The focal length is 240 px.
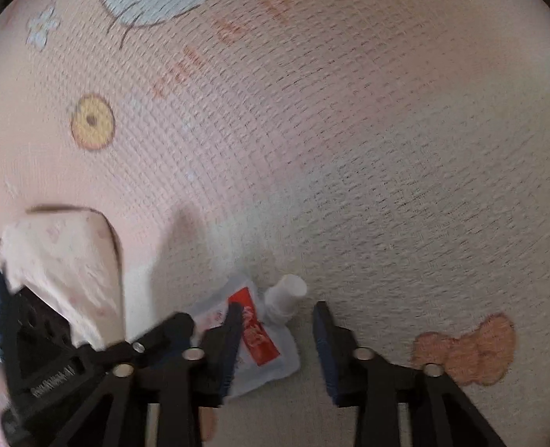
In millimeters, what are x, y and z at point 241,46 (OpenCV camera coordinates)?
(-21, -115, 124)

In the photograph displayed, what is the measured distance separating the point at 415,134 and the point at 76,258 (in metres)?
0.32

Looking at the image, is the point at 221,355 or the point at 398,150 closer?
the point at 221,355

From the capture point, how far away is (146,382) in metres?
0.06

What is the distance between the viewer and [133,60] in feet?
0.45

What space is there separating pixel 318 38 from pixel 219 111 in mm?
78

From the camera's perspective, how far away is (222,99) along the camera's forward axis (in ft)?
0.45

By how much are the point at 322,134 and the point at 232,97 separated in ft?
0.21

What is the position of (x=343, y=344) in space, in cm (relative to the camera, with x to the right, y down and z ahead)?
(2.5, 4.3, 7.6)

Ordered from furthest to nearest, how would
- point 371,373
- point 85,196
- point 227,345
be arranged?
point 85,196, point 227,345, point 371,373

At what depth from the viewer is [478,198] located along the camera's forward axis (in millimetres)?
73

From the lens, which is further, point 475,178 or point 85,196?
point 85,196

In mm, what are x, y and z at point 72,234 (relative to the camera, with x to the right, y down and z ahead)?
(-234, 7, 205)

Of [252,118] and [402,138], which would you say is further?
[252,118]

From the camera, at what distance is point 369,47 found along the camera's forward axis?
0.11 meters

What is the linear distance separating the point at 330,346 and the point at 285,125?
0.11 metres

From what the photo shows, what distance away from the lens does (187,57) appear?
0.14m

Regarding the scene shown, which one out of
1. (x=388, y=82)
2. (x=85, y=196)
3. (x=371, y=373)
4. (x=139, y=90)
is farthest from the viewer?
(x=85, y=196)

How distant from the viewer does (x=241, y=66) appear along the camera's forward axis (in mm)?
128

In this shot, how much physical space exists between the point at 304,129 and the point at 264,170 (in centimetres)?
3.3

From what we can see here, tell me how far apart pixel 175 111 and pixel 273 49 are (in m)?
0.08

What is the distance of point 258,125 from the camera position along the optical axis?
125 millimetres

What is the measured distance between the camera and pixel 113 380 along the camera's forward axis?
0.05m
